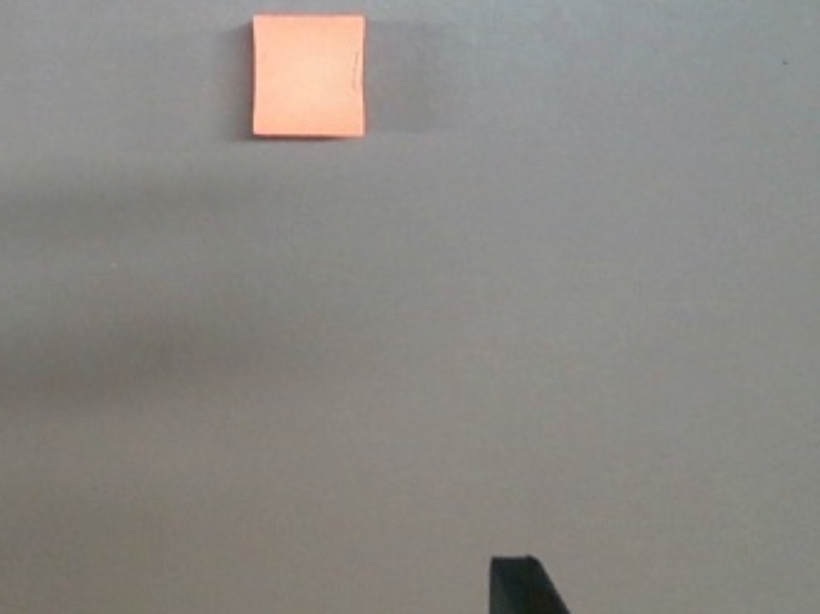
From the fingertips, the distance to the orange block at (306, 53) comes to 15.5in.
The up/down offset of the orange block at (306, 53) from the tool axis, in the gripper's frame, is 4.4in up.
